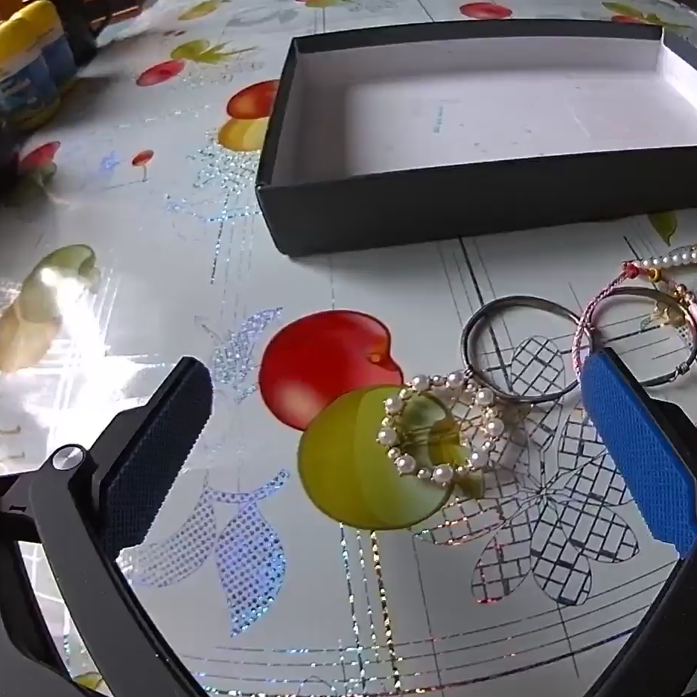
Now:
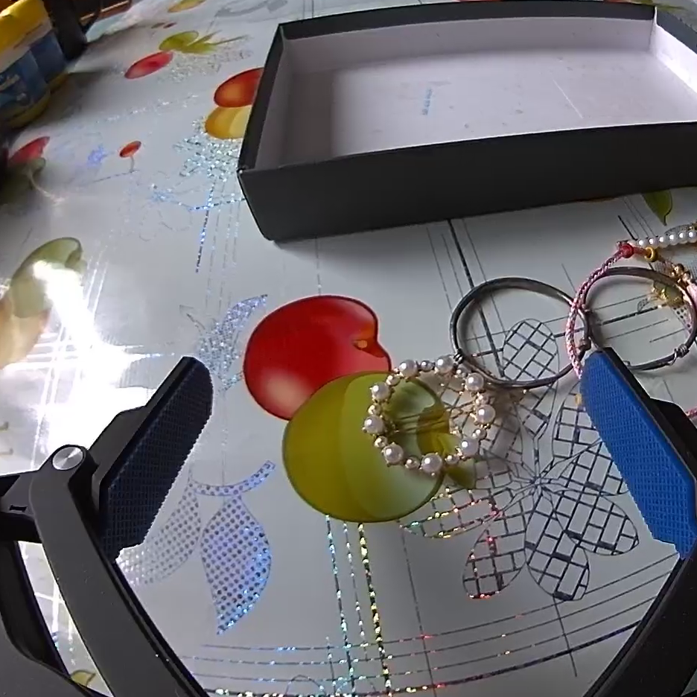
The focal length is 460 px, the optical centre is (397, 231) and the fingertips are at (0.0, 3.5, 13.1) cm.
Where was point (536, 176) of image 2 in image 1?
[546, 197]
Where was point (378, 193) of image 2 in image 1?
[392, 212]
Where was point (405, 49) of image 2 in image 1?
[417, 66]
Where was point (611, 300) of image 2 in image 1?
[615, 318]
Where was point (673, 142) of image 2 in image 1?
[678, 164]
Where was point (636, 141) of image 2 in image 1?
[643, 162]
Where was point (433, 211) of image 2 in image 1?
[444, 229]
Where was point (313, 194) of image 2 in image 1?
[328, 211]
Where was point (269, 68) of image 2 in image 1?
[284, 83]
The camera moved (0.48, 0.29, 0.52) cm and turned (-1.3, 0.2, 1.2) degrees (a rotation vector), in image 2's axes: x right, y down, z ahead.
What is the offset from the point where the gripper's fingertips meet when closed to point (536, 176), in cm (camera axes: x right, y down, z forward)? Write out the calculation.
In image 1: (546, 197)
Lens distortion: small
Without the rotation = (546, 197) rotated by (1.3, -0.2, -1.2) degrees = (544, 183)
Parallax in x = 544 − 536 = 8 px, too small to triangulate
Depth by eye ≈ 18.5 cm
Right of the camera ≈ 5.8 cm
Down from the camera ≈ -2.3 cm
From the fingertips = (right, down, depth) − fingertips = (5.8, -2.3, 18.5) − (0.0, 3.5, 13.1) = (5.8, -5.8, 5.4) cm
Between the fingers? no
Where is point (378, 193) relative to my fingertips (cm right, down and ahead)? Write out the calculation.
In image 1: (392, 212)
Lens distortion: small
Without the rotation = (392, 212) rotated by (1.3, -0.2, -1.2) degrees = (390, 202)
Parallax in x = 390 − 378 = 12 px
Pixels from centre = 390 − 397 = -7 px
Depth = (focal length × move right − pixels from centre × move ahead) ÷ parallax = (460 × 0.48 − (-7) × 0.52) ÷ 12 = (220.8 − (-3.64)) ÷ 12 = 224.44 ÷ 12 = 18.7 cm
Right of the camera = (x − centre x) × depth ÷ focal length = (378 − 397) × 18.7 ÷ 460 = -0.8 cm
Down from the camera = (y − centre y) × depth ÷ focal length = (193 − 231) × 18.7 ÷ 460 = -1.5 cm
From the fingertips = (right, down, depth) − fingertips = (-0.8, -1.5, 18.7) − (0.0, 3.5, 13.1) = (-0.8, -5.0, 5.6) cm
Between the fingers? no
